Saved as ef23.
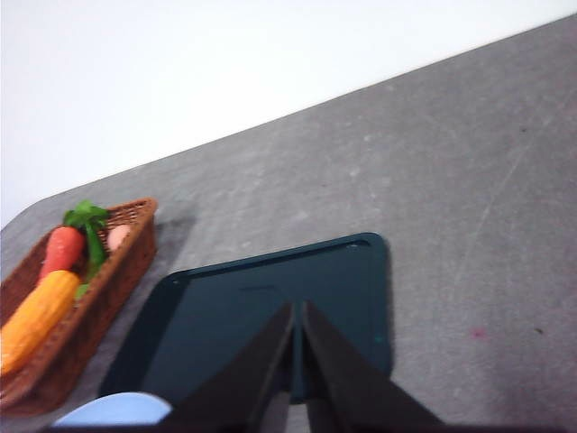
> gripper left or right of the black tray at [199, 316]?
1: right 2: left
1
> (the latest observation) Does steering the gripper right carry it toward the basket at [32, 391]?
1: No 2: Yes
1
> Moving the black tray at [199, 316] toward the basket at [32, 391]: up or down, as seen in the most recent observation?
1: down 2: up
1
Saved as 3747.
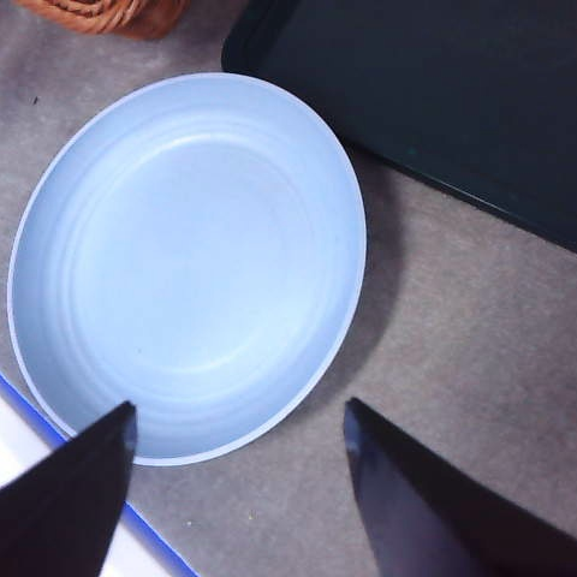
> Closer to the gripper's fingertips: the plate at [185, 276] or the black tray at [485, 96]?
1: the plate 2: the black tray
1
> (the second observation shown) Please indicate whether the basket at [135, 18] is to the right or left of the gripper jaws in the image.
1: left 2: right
1
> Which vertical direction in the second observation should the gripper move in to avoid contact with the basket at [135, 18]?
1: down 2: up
1
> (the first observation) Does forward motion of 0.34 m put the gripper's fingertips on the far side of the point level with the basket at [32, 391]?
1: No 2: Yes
2
